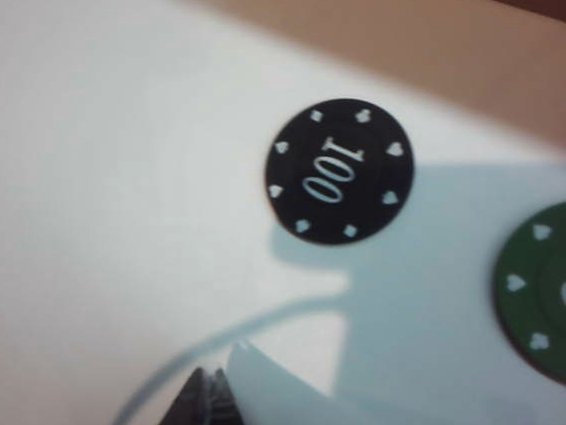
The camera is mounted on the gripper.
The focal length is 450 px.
Query: Relative to where the hand is now, is the black chip near (340, 168) left or right?
Result: right
Query: How far forward is the black chip near (340, 168), measured from the fingertips along where the gripper points in centimetres? Number only.
Result: 4.2
Query: Which vertical way does the arm shift, in its camera's picture, to aim straight at the black chip near (340, 168)?
Result: up
